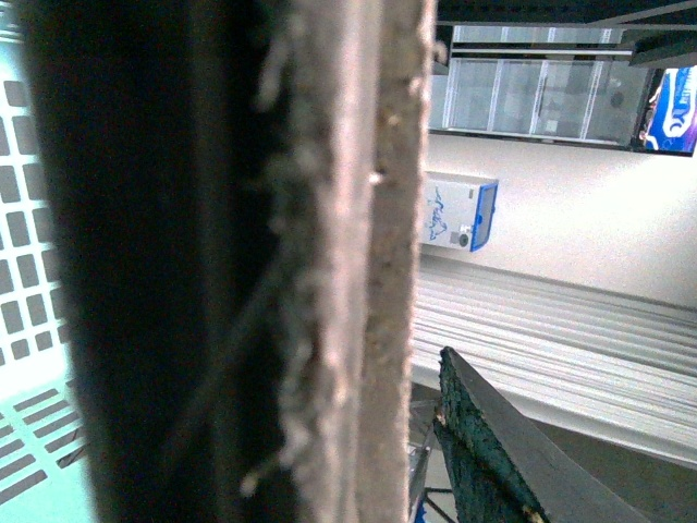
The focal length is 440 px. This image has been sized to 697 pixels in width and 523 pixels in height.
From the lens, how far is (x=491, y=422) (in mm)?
74

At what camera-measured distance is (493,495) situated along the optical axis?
0.07 metres

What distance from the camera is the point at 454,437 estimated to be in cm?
8.5

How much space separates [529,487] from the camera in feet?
0.20

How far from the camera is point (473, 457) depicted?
0.08 metres

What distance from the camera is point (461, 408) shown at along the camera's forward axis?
83 millimetres
